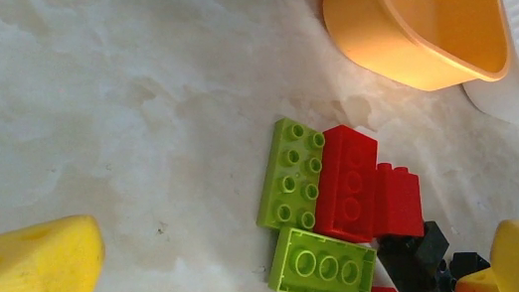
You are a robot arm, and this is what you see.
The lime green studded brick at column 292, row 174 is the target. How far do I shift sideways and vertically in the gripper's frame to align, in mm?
You'd move 2 mm to the left and 66 mm down.
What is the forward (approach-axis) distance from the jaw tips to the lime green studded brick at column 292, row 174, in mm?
112 mm in the pointing direction.
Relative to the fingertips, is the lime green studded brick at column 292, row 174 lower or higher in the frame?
The lime green studded brick at column 292, row 174 is higher in the frame.
